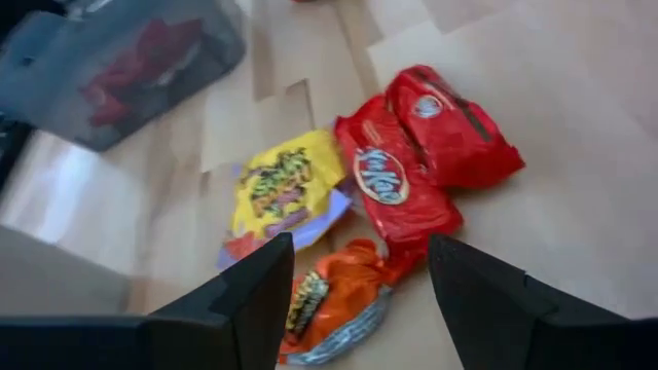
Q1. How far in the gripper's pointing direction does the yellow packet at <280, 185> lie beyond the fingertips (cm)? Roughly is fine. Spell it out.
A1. Seven centimetres.

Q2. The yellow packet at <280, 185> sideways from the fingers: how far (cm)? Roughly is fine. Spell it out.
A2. Left four centimetres.

